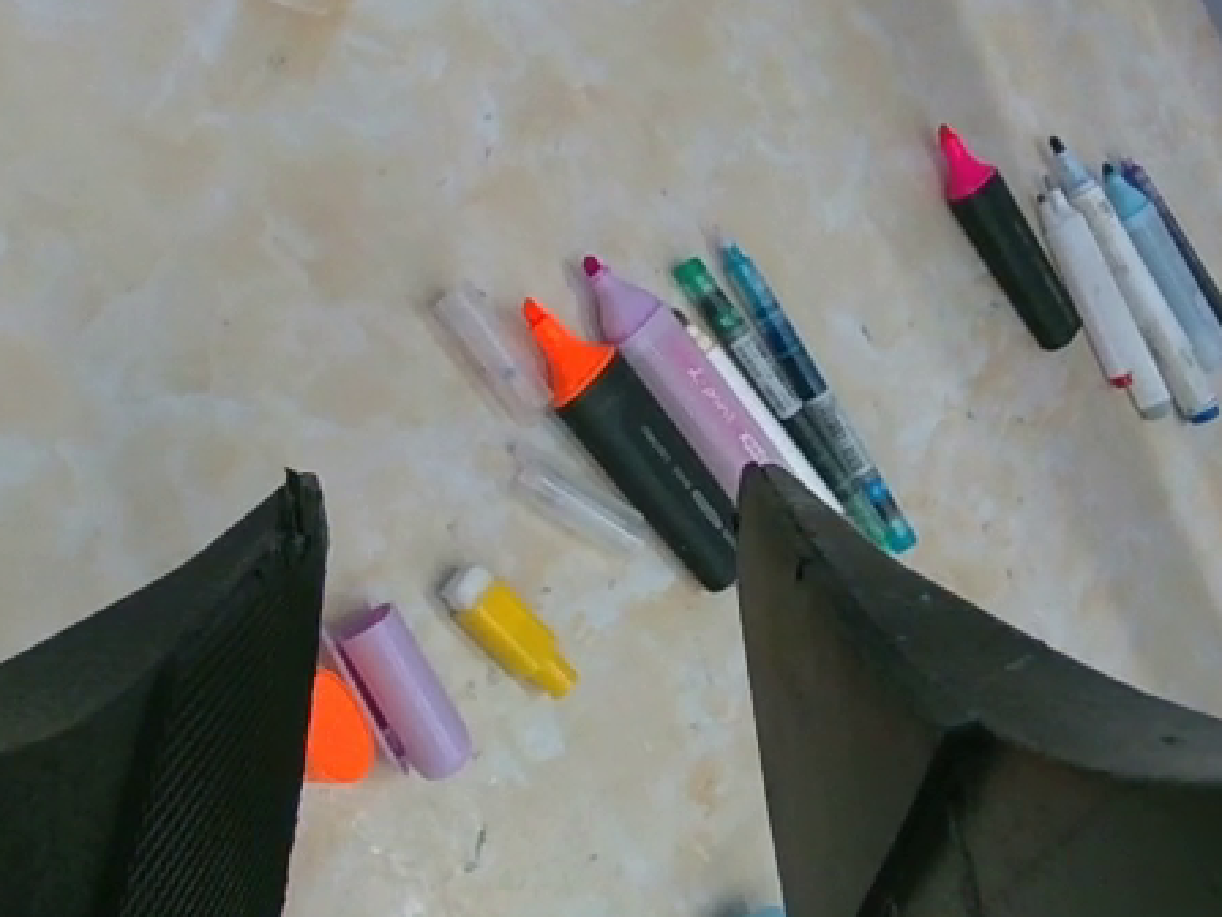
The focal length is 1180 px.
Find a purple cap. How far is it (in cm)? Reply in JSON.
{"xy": [405, 697], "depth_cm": 26.7}
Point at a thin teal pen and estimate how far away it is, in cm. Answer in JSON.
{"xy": [765, 312], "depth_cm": 38.5}
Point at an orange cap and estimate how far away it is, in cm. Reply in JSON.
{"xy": [339, 743], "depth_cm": 24.8}
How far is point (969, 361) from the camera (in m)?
0.445
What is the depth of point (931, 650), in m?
0.087
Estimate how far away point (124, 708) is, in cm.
7.7
